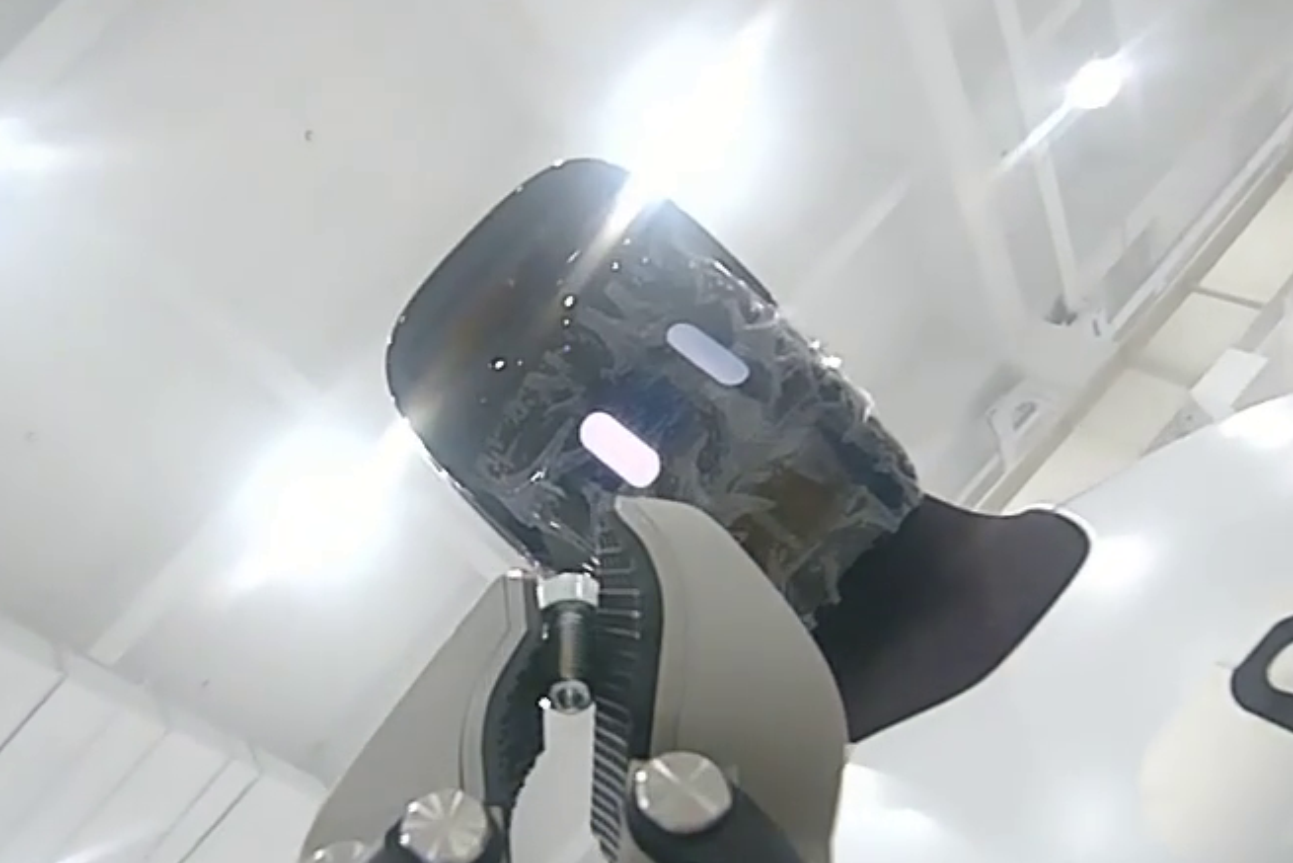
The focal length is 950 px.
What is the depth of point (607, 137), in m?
3.547
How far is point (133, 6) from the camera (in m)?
2.851
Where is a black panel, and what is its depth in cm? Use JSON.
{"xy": [630, 380], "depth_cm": 37.1}
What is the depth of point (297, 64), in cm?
309.0
